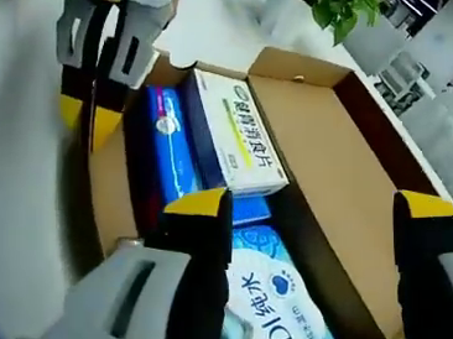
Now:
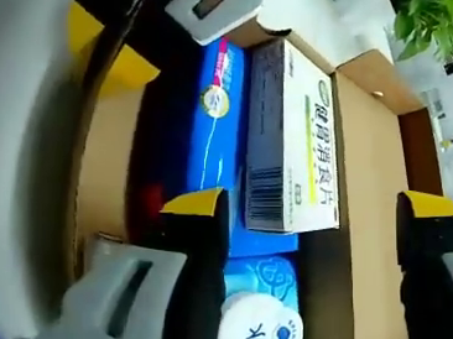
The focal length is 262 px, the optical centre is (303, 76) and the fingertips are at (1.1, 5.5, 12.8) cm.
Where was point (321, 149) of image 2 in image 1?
[248, 130]
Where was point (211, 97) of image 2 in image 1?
[161, 123]
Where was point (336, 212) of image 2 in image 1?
[280, 171]
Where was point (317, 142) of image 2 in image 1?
[243, 126]
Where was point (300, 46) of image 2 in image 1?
[209, 69]
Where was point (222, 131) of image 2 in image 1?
[176, 141]
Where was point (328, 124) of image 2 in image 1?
[251, 112]
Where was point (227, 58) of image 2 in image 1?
[165, 96]
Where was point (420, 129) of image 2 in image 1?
[356, 91]
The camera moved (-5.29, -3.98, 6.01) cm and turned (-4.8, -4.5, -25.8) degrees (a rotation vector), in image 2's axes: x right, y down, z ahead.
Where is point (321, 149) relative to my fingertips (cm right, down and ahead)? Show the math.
Same point in image 1: (248, 130)
Lens distortion: small
With the camera's turn undone = (248, 130) rotated by (4.8, 4.5, 25.8) degrees = (256, 84)
Disparity in x = 256 - 321 = -65 px
Pixels from centre = 256 - 303 = -47 px
Depth = (focal length * move right - pixels from centre * move ahead) / disparity = (262 * (-5.29) - (-47) * 6.01) / (-65) = (-1385.98 - (-282.47)) / (-65) = -1103.51 / (-65) = 17.0 cm
Right of the camera = (x - centre x) * depth / focal length = (321 - 303) * 17.0 / 262 = 1.2 cm
Down from the camera = (y - centre y) * depth / focal length = (149 - 76) * 17.0 / 262 = 4.7 cm
From the fingertips = (right, down, depth) - fingertips = (1.2, 4.7, 17.0) - (1.1, 5.5, 12.8) = (0.1, -0.8, 4.2) cm
If I closed now, would that point be between the fingertips? no
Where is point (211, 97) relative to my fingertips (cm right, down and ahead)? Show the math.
Same point in image 1: (161, 123)
Lens distortion: significant, but it mostly cancels in the depth
With the camera's turn undone = (161, 123) rotated by (4.8, 4.5, 25.8) degrees = (185, 41)
Disparity in y = 41 - 97 = -56 px
Pixels from centre = 41 - 76 = -35 px
Depth = (focal length * move down - pixels from centre * move ahead) / disparity = (262 * (-3.98) - (-35) * 6.01) / (-56) = (-1042.76 - (-210.35)) / (-56) = -832.41 / (-56) = 14.9 cm
Right of the camera: about -5.5 cm
Down from the camera: about 1.2 cm
From the fingertips = (right, down, depth) - fingertips = (-5.5, 1.2, 14.9) - (1.1, 5.5, 12.8) = (-6.6, -4.3, 2.1) cm
If I closed now, would that point be between the fingertips? no
